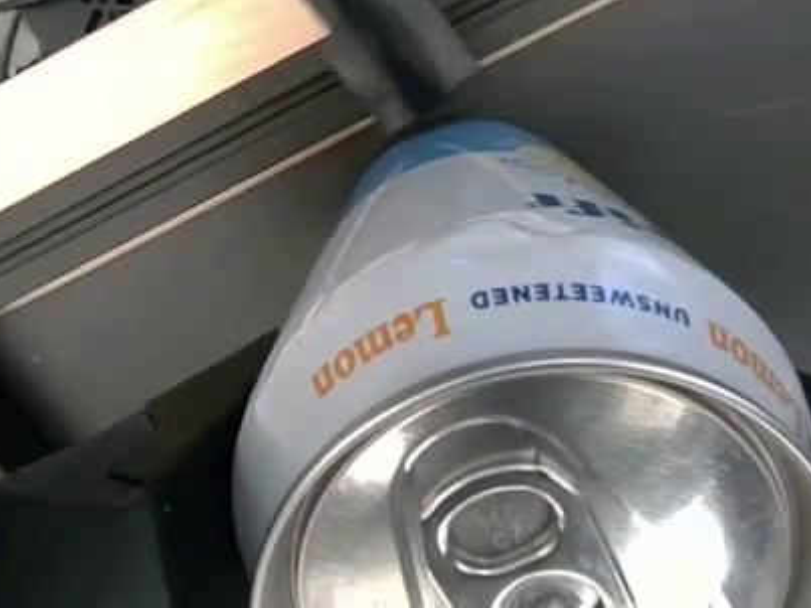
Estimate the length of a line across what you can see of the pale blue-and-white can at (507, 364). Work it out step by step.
Physical span ≈ 5.7 cm
Edges: (266, 364), (789, 364)
Span in the image = 789 − 266 = 523 px
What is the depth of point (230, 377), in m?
0.09
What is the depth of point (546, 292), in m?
0.06
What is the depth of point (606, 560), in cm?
6.5
